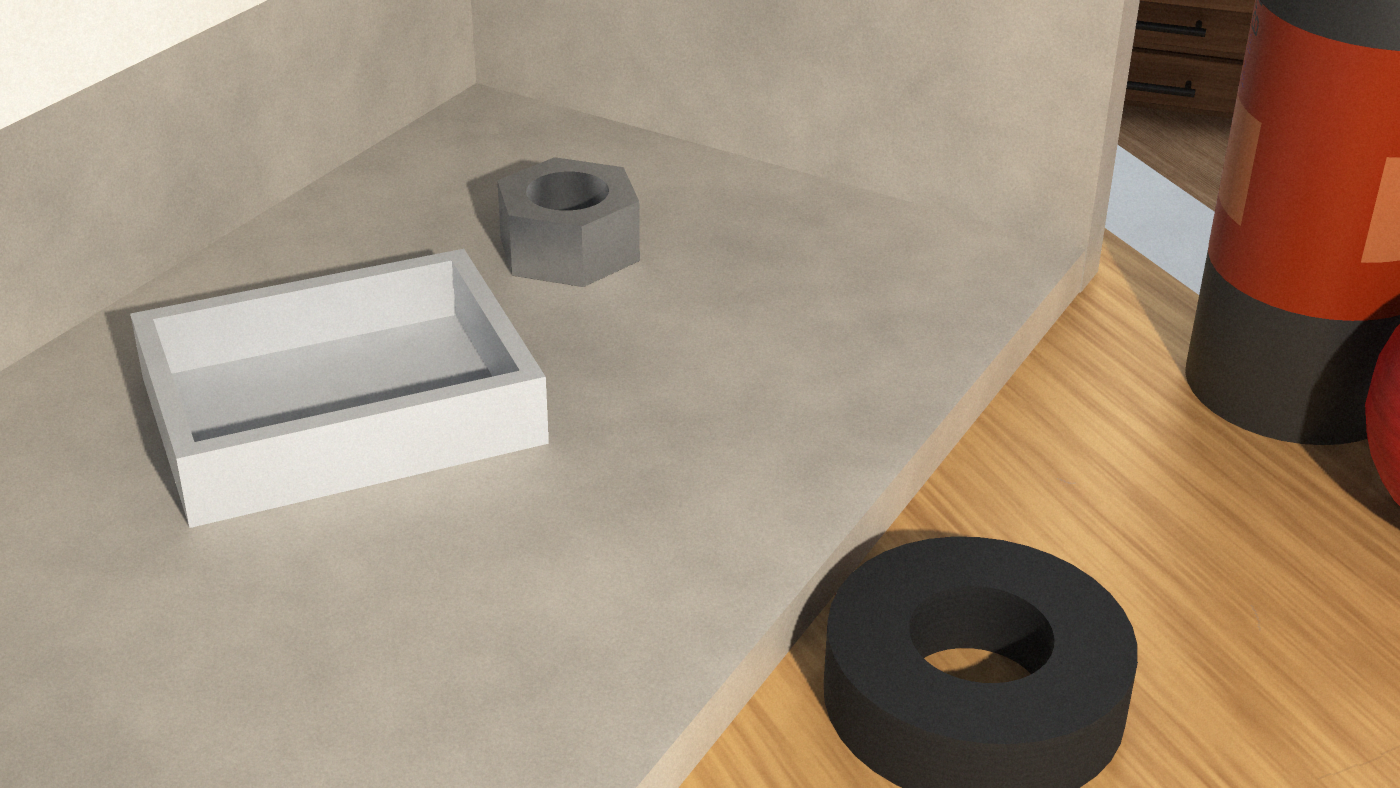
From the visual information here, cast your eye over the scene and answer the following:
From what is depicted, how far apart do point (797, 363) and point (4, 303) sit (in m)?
0.21

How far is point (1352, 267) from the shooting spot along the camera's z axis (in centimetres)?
46.5

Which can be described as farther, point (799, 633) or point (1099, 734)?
point (799, 633)

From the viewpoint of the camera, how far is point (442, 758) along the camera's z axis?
376 mm

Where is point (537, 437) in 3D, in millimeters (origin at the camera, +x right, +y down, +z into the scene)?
(-41, 11, 465)

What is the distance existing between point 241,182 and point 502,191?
0.274 feet

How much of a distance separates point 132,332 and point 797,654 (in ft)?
0.70

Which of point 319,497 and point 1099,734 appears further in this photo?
point 319,497

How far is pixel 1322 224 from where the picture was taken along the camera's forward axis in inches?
18.15

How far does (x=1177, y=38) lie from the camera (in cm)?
236.0

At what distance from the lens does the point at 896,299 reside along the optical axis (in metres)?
0.53

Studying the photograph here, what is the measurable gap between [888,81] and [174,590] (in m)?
0.27

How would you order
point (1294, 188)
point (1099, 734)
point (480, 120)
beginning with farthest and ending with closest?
point (480, 120), point (1294, 188), point (1099, 734)

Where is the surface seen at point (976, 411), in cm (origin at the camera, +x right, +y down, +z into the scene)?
(7.6, 0.5, 50.3)

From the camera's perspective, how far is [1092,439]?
0.50 m

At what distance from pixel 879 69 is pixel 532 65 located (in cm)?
13.4

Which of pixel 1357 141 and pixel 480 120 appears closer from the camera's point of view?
pixel 1357 141

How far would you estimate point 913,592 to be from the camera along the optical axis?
0.41 metres

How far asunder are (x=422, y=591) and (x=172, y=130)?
18.2 centimetres

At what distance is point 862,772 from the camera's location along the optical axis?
0.40 m

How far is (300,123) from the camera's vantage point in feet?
1.87

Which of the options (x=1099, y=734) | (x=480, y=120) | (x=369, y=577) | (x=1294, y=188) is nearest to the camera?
(x=1099, y=734)

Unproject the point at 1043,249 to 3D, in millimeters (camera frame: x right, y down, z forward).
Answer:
(104, -44, 553)
